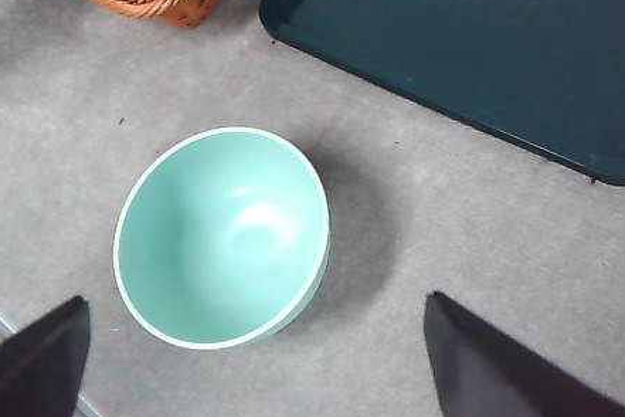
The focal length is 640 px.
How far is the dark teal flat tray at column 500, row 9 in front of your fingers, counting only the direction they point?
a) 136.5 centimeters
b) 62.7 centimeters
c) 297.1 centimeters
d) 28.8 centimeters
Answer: d
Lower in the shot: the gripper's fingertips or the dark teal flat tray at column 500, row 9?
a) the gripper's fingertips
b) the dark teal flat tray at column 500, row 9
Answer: a
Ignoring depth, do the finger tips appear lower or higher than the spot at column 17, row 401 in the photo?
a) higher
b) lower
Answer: a
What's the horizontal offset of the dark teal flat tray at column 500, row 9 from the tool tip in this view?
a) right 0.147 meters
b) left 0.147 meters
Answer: a
